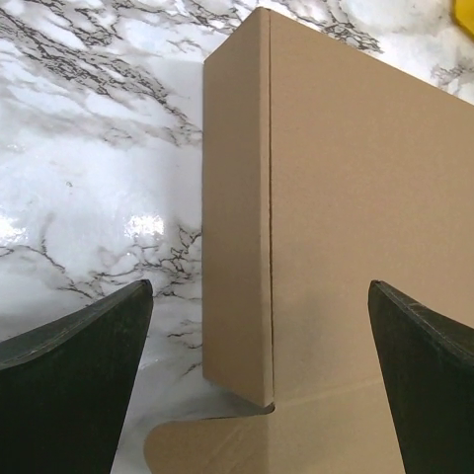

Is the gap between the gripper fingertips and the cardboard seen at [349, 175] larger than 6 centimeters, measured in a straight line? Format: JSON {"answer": true}
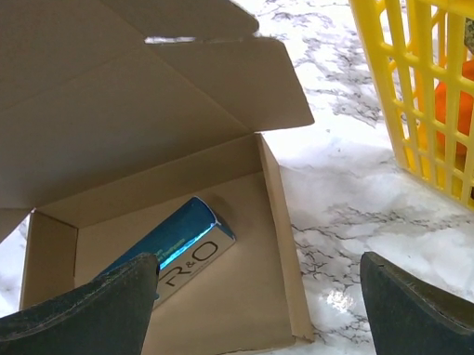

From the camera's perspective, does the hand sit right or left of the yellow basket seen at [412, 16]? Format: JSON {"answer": "left"}
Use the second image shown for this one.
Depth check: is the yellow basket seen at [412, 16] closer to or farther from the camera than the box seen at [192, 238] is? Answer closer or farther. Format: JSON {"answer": "closer"}
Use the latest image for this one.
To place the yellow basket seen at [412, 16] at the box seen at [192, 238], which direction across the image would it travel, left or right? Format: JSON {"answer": "left"}
